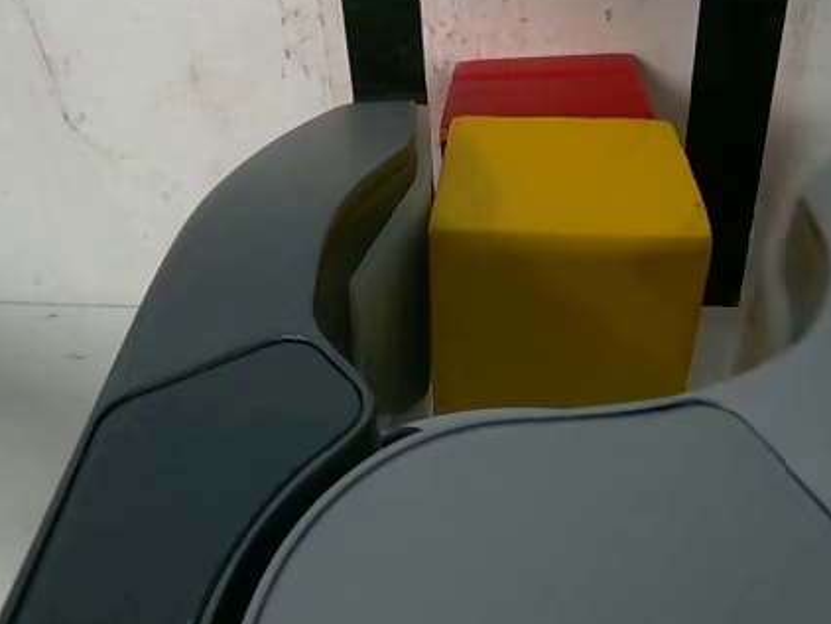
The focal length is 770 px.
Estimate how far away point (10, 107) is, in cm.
20.1
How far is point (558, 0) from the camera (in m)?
0.168
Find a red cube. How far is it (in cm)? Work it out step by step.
Pixel: (550, 87)
Opposite edges: (443, 107), (639, 76)
Span in the image = √((639 - 443)² + (107 - 76)²) = 198 px
Real span ≈ 4.2 cm
Depth = focal length × real span / span in the image = 770 × 4.2 / 198 = 16.3 cm
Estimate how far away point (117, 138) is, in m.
0.201
